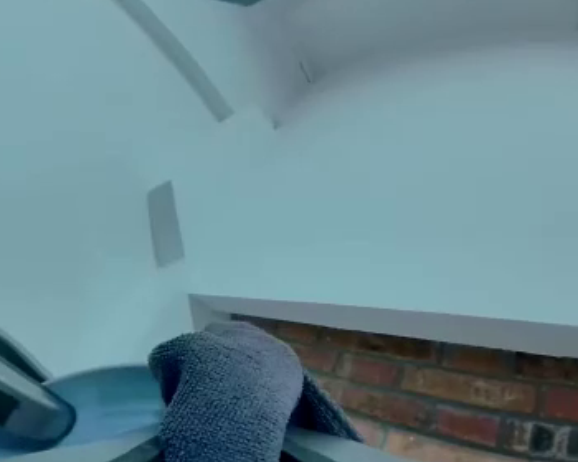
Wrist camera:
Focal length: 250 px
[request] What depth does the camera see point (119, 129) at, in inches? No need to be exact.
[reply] 27 in
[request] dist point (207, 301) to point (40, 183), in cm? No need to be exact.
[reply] 56 cm
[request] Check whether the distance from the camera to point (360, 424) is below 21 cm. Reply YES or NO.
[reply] NO
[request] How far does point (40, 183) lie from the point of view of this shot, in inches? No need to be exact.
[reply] 18 in
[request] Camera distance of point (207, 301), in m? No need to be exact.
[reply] 0.60 m
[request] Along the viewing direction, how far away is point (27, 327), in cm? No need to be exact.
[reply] 34 cm
